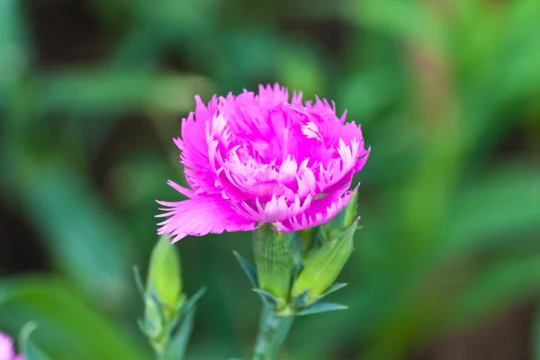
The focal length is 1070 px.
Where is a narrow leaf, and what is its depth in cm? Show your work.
Position in the image: (321, 308)
Edges: (296, 313), (347, 306)
Size in the image = sqrt((347 - 296)^2 + (313 - 306)^2) = 51 px
Physical size: about 1.0 cm
Depth = focal length * physical size / size in the image = 1070 * 1.0 / 51 = 21.0 cm
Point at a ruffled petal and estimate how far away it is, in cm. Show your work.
Position in the image: (201, 218)
Edges: (157, 216), (254, 221)
Size in the image = sqrt((254 - 157)^2 + (221 - 216)^2) = 97 px
Physical size: about 1.8 cm
Depth = focal length * physical size / size in the image = 1070 * 1.8 / 97 = 19.9 cm
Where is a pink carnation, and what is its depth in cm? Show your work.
Position in the image: (264, 165)
Edges: (159, 202), (363, 138)
Size in the image = sqrt((363 - 159)^2 + (202 - 138)^2) = 214 px
Physical size: about 4.0 cm
Depth = focal length * physical size / size in the image = 1070 * 4.0 / 214 = 20.0 cm
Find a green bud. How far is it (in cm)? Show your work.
Position in the image: (325, 265)
Edges: (294, 297), (357, 220)
Size in the image = sqrt((357 - 294)^2 + (297 - 220)^2) = 99 px
Physical size: about 2.0 cm
Depth = focal length * physical size / size in the image = 1070 * 2.0 / 99 = 21.6 cm
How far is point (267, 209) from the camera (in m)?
0.19
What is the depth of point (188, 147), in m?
0.20
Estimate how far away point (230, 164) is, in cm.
19.6
